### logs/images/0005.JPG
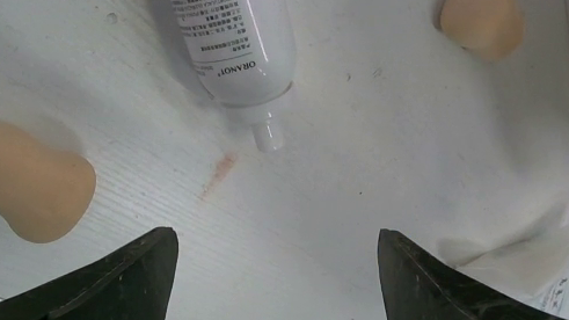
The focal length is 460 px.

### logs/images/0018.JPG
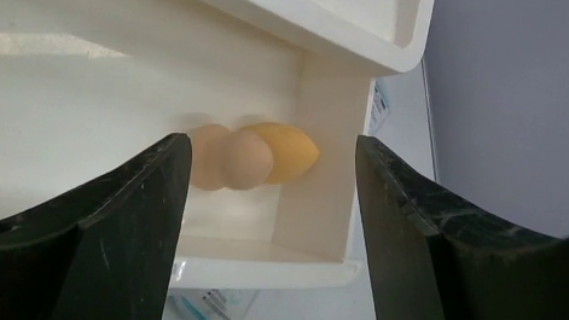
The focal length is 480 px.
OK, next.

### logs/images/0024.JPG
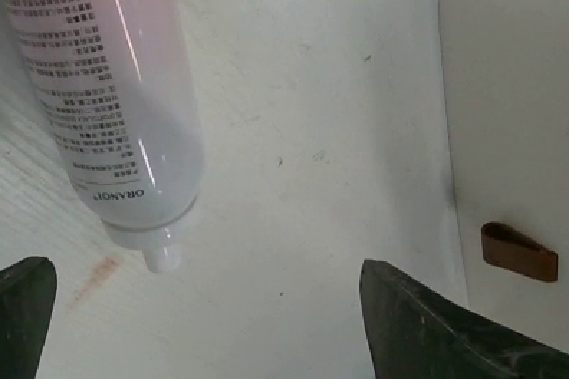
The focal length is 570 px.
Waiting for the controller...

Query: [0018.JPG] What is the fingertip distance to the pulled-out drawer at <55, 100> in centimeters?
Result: 14.3 centimeters
